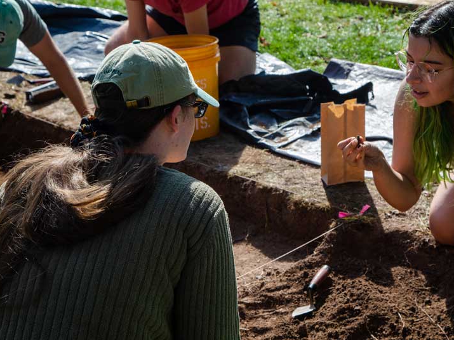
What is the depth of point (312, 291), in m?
2.94
